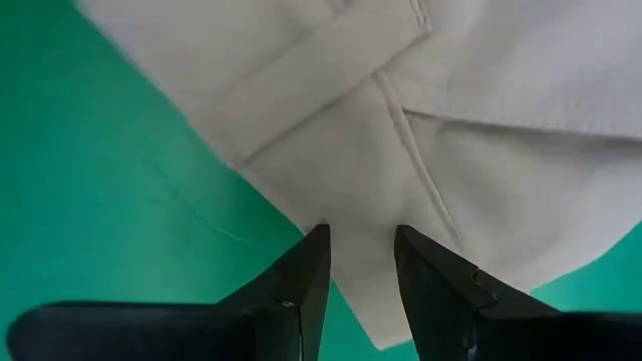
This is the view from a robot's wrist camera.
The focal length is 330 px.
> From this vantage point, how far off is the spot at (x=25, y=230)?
approximately 142 mm
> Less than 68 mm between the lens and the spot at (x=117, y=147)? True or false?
false
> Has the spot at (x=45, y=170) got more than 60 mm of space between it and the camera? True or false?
true
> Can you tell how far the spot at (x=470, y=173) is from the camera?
approximately 117 mm
